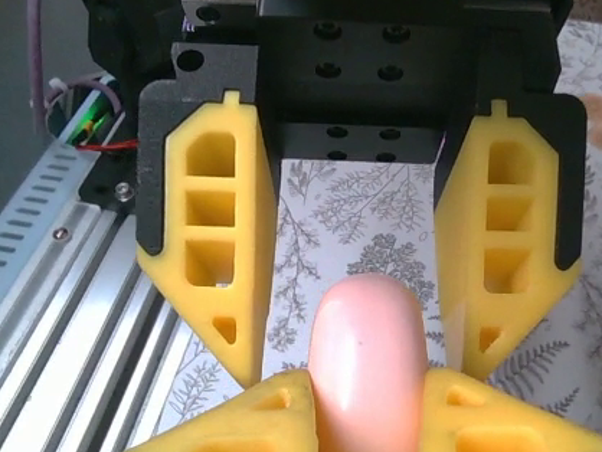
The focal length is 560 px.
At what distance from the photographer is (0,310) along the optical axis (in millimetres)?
375

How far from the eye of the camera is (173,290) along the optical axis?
0.124 meters

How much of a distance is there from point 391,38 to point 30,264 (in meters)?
0.339

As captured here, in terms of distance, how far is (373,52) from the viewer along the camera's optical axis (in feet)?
0.441

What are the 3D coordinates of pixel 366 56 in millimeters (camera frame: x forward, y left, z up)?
(136, -16, 42)

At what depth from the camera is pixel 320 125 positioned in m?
0.160

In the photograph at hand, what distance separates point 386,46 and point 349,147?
42mm

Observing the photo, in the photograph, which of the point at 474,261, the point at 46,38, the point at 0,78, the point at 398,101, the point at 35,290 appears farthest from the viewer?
the point at 46,38

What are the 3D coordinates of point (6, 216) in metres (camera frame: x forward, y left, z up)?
(0.420, 0.208, 0.008)

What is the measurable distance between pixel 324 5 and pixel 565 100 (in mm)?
59

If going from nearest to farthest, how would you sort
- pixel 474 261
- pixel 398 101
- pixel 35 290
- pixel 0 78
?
pixel 474 261, pixel 398 101, pixel 35 290, pixel 0 78

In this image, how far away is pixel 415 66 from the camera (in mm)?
137

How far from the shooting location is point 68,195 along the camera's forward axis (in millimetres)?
430

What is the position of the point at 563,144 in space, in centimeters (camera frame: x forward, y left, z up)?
(12.0, -5.9, 1.8)

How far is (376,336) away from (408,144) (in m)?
0.089

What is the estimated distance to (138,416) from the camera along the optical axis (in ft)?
1.101

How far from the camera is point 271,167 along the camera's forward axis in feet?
0.476

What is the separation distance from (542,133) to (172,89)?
8.4 centimetres

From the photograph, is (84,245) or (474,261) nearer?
(474,261)

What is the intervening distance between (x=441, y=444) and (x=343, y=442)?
1.9 cm

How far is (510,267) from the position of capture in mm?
123

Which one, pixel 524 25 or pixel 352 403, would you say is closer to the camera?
pixel 352 403
